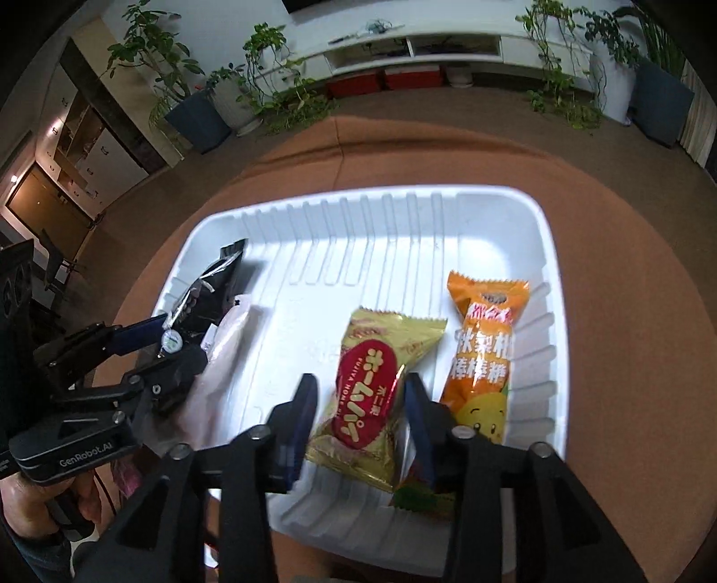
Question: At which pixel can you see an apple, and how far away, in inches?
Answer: I don't see an apple.

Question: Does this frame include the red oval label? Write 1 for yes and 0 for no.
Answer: 1

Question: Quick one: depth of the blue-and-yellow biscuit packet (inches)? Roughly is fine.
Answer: I can't answer that: there isn't a blue-and-yellow biscuit packet in the photo.

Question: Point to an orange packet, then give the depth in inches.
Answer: column 484, row 340, 4 inches

